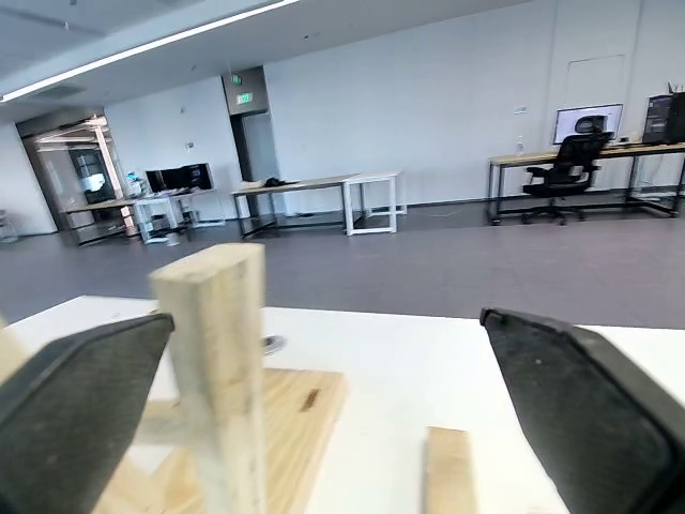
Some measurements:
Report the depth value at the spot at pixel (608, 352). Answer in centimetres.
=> 6.2 centimetres
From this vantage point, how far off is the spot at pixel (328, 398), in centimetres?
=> 33.5 centimetres
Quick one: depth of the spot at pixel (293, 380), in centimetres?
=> 36.7 centimetres
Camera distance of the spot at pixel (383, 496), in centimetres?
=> 25.2 centimetres
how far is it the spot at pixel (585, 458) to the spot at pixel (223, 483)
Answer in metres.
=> 0.149 metres
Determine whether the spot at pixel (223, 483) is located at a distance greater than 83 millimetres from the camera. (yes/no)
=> yes
